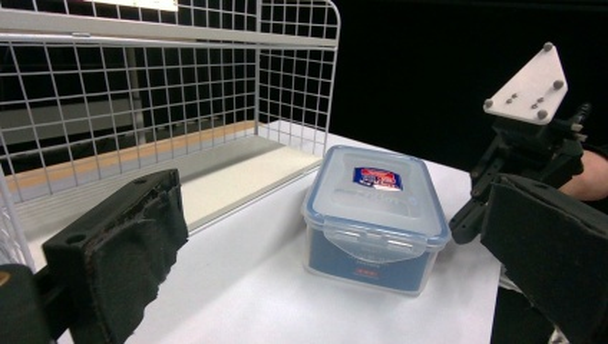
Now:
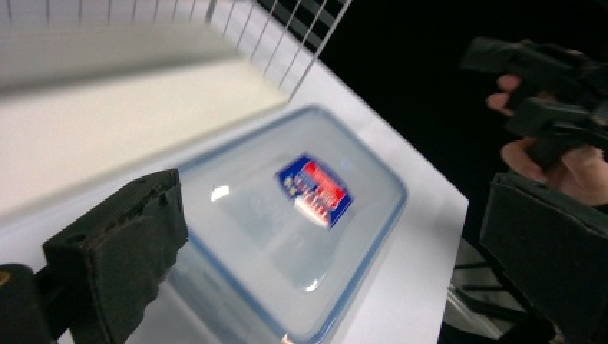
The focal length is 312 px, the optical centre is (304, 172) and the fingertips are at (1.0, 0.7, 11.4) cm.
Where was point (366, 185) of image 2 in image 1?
[398, 166]
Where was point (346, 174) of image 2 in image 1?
[384, 166]
